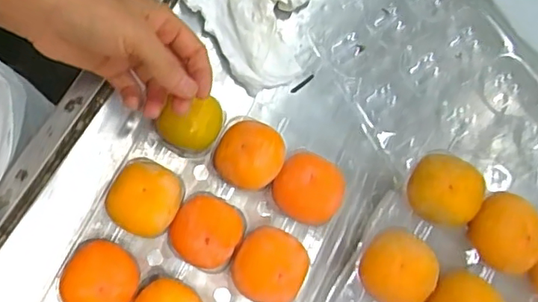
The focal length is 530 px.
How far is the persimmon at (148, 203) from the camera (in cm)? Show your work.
Endpoints: (162, 166), (124, 230)
Physical size ≈ 5.8 cm
Size in pixels = √((162 - 124)² + (230 - 166)²) = 74 px
Depth = focal length × physical size / size in pixels = 530 × 5.8 / 74 = 41.5 cm
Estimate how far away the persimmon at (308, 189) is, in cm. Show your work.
Endpoints: (279, 171), (339, 207)
Physical size ≈ 5.6 cm
Size in pixels = √((339 - 279)² + (207 - 171)²) = 70 px
Depth = focal length × physical size / size in pixels = 530 × 5.6 / 70 = 42.4 cm
